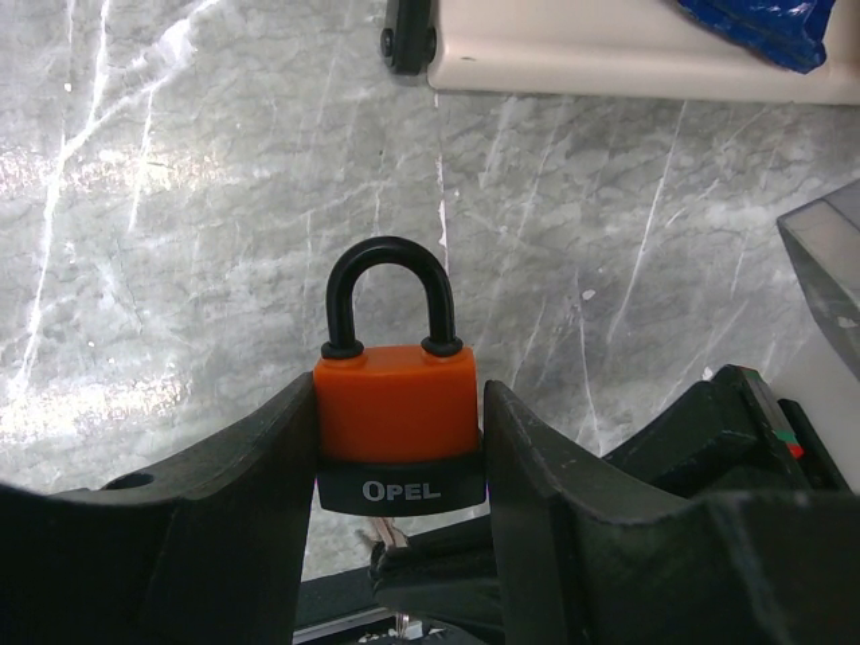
**I need to know whether the orange-and-black padlock is too wide for fingers that open to 9 cm. Is it? True or false?**
false

**In the frame, which way do you look from the black shackle to find the orange-and-black padlock: down or up?**
down

